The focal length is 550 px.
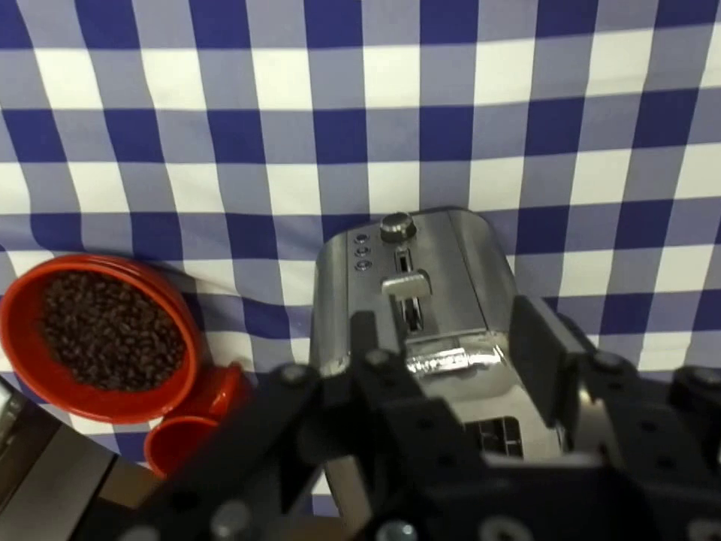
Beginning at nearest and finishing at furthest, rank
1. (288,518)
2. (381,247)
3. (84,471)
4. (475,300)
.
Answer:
(288,518) < (475,300) < (381,247) < (84,471)

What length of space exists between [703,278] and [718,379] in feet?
1.328

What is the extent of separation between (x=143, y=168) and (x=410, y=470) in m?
0.416

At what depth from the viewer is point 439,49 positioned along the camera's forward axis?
1.300ft

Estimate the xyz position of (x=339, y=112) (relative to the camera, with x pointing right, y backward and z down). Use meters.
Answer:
(-0.016, -0.418, -0.120)

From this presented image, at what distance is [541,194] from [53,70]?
38.5 centimetres

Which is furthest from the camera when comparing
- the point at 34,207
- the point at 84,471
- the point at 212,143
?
the point at 84,471

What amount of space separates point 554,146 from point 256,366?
328 millimetres

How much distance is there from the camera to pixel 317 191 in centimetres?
44.6

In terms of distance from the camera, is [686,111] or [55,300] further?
[55,300]

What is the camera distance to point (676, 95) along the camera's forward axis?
1.328ft

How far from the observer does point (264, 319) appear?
50.4 cm

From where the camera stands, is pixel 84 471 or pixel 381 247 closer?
pixel 381 247

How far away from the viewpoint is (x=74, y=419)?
56.4cm

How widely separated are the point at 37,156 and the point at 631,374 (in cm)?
46.6

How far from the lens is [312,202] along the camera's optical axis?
0.451 meters

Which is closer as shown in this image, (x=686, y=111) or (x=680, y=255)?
(x=686, y=111)

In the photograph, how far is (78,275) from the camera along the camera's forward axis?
45.3cm

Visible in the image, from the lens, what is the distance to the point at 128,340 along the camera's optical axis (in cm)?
48.2

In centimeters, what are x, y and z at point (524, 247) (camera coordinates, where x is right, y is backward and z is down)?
(13.6, -45.9, -1.9)

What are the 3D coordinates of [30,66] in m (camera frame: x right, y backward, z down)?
(-0.247, -0.410, -0.152)

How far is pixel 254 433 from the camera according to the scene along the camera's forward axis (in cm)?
9.9

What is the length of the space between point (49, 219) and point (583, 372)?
0.469m
